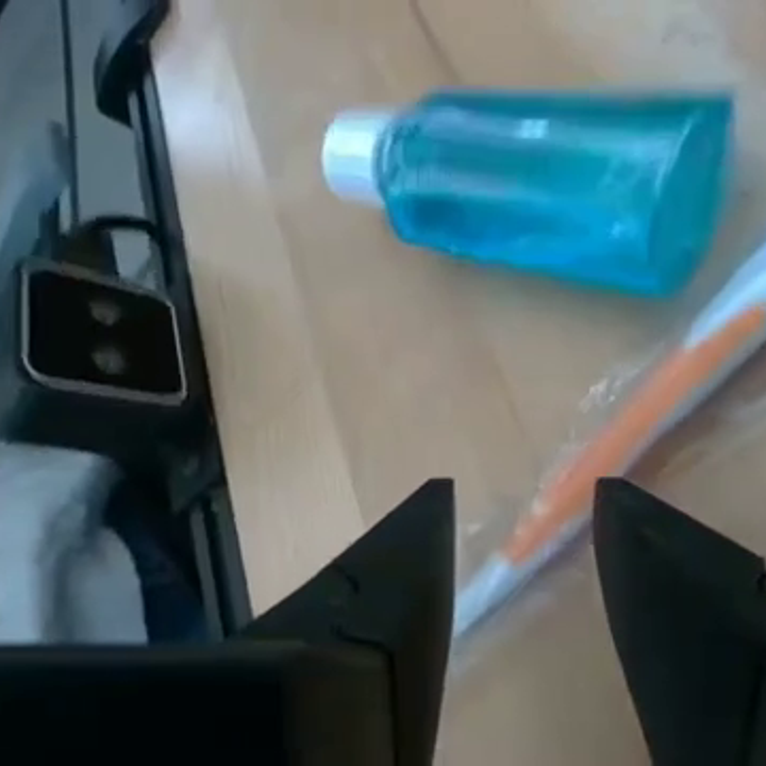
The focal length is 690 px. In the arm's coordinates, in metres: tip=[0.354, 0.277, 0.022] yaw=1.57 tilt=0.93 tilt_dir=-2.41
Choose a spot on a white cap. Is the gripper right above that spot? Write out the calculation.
White cap: pixel (356, 128)
Spot straight below the gripper: (590, 512)
Error right in the picture ≈ -0.042 m
Error up in the picture ≈ 0.088 m
Picture right, in the arm's axes = (cos(yaw), sin(yaw)) = (cos(1.57), sin(1.57)) = (0.001, 1.000)
Picture up, in the arm's axes = (-sin(yaw), cos(yaw)) = (-1.000, 0.001)
Move = error right × picture right + error up × picture up = -0.042 × (0.001, 1.000) + 0.088 × (-1.000, 0.001) = (-0.088, -0.042) m
New position = tip + move = (0.354, 0.277) + (-0.088, -0.042) = (0.266, 0.235) m
Distance to move = √((-0.088)² + (-0.042)²) = 0.098 m
Lined up (within 0.02 m)? 0.098 ≥ 0.02, so no
